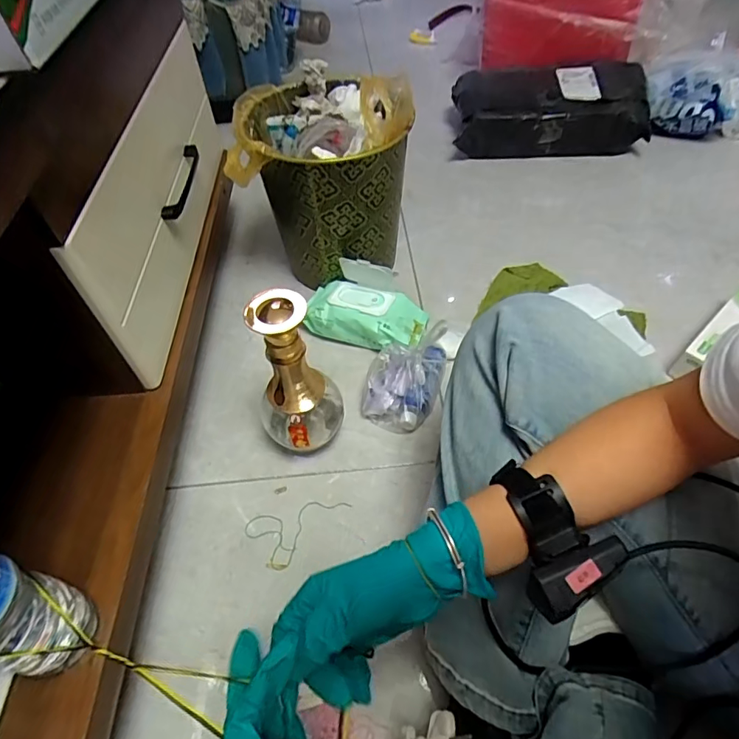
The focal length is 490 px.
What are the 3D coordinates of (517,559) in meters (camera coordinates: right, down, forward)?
(0.103, 0.133, 0.342)

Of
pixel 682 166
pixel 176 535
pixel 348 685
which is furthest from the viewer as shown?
pixel 682 166

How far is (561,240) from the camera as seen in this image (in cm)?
89.6

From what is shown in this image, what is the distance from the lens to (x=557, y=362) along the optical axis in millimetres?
408

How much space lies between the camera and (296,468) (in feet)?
2.09

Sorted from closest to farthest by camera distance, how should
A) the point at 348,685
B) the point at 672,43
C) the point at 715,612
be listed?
the point at 348,685, the point at 715,612, the point at 672,43

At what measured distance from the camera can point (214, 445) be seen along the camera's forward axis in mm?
662

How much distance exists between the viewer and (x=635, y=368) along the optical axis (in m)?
0.41

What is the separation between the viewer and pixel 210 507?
608 millimetres

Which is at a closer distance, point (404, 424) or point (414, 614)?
point (414, 614)

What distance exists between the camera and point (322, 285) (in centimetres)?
82.0

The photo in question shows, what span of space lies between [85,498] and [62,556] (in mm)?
54

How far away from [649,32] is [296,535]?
1.25 metres

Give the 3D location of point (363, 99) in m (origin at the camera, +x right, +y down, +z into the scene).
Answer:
(-0.007, -0.362, 0.656)

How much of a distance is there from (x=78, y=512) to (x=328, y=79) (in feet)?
2.32

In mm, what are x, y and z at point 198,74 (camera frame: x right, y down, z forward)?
(-269, -465, 769)

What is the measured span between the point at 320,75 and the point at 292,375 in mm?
488

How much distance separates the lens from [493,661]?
0.40 m

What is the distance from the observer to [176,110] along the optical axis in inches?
26.32

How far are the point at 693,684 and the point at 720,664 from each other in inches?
1.09

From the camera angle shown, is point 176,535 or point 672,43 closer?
point 176,535

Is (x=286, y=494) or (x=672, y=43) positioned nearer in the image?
(x=286, y=494)

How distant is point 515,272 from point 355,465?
0.45 meters
